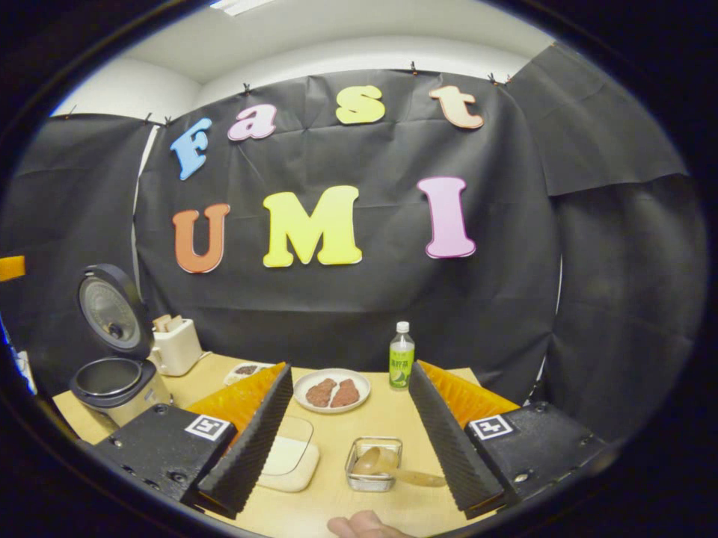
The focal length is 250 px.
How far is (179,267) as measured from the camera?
79.3 centimetres

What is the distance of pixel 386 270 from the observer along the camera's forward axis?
29.91 inches

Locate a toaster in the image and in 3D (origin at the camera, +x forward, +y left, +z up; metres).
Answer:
[177,346], at (0.539, 0.546, -0.263)

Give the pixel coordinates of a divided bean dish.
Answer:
[246,370]

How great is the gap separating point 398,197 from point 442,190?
0.494 ft

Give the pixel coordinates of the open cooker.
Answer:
(112, 382)

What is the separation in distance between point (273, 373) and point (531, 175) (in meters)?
1.005

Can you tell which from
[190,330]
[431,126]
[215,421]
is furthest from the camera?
[431,126]

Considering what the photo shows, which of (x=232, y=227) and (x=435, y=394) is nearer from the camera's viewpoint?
(x=435, y=394)

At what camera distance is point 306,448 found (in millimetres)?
289

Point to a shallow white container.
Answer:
(287, 456)

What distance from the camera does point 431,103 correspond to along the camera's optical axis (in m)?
0.702

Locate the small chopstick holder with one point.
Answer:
(374, 482)

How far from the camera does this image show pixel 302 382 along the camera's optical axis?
55.9cm

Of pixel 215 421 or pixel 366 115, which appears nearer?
pixel 215 421

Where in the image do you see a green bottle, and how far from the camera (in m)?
(402, 358), 0.533 m

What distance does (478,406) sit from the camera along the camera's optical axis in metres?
0.081

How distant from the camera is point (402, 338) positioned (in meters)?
0.538

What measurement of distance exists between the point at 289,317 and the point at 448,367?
611mm

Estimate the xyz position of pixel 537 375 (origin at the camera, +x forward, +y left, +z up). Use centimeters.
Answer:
(72.9, -78.5, -51.4)

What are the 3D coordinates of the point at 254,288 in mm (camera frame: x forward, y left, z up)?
(796, 369, -76)

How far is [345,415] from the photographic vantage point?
438 mm

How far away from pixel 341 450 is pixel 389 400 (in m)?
0.203
